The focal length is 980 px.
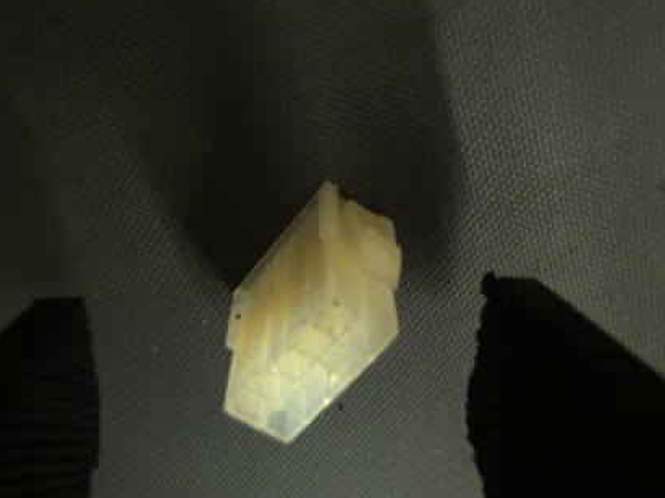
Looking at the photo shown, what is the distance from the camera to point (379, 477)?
0.195 metres

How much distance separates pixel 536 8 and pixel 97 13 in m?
0.065

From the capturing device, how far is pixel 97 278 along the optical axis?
16.9cm

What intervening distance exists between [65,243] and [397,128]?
59 millimetres

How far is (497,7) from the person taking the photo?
145 mm

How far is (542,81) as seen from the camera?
0.499 feet

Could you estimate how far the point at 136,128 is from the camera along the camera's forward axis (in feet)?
0.504

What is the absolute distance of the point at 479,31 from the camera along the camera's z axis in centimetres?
14.7

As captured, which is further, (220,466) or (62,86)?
(220,466)

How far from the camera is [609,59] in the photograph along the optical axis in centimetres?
15.1

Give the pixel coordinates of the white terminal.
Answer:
[314,312]

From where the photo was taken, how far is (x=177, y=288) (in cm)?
17.0

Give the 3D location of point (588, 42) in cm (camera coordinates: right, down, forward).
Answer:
(3.8, -3.1, 14.9)

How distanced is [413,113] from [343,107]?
1.1 cm

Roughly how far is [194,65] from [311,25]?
19 millimetres

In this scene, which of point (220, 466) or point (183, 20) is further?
point (220, 466)

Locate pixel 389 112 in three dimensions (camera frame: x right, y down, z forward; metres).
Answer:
(0.009, -0.021, 0.153)
